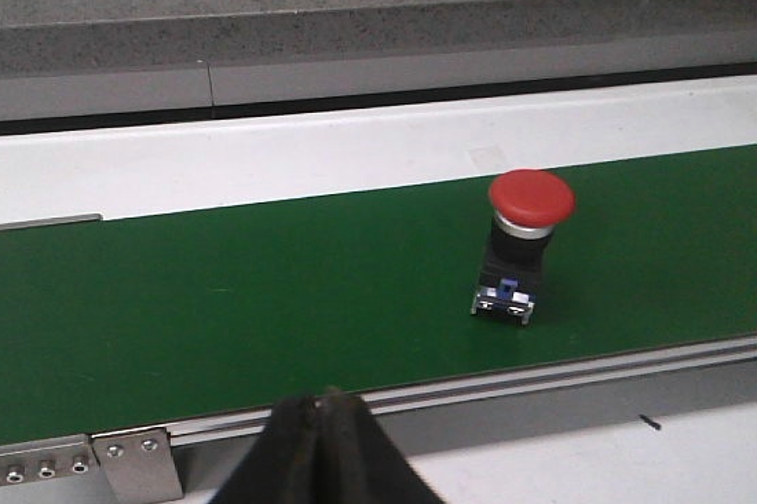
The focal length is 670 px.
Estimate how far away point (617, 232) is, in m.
0.407
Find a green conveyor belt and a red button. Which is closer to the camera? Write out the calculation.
Green conveyor belt: at (94, 327), depth ~ 35.6 cm
Red button: at (531, 198), depth ~ 31.4 cm
Depths: 31.4 < 35.6
Closer: red button
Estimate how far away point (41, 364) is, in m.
0.340
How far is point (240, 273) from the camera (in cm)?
38.4
